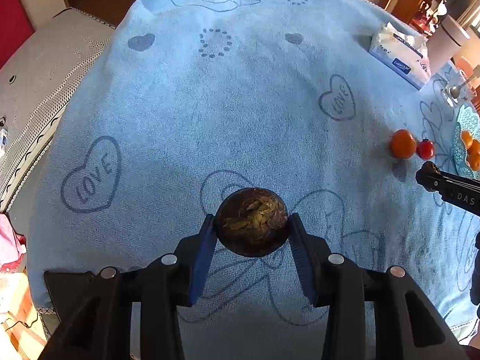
> How wide must the gripper open to fit around the dark brown round fruit, in mm? A rough figure will do.
Edge to edge, the dark brown round fruit spans 41 mm.
> How far apart, point to point, are the dark brown round fruit seen at (252, 222) and the blue tablecloth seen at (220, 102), in mm? A rough figure will do.
The dark brown round fruit and the blue tablecloth sit about 164 mm from each other.
> Estimate how far from the lens the dark brown round fruit is. (Unit: mm) A rough figure will do.
The depth at the dark brown round fruit is 105 mm.
